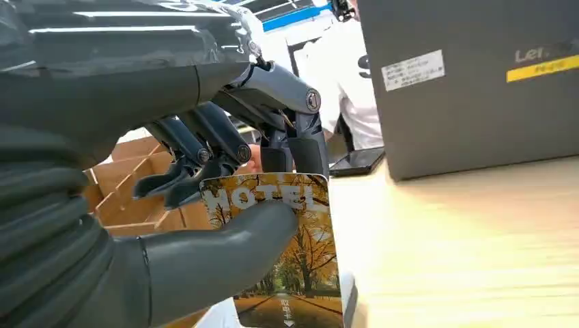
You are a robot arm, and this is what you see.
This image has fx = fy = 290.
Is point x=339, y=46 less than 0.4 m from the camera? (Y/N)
N
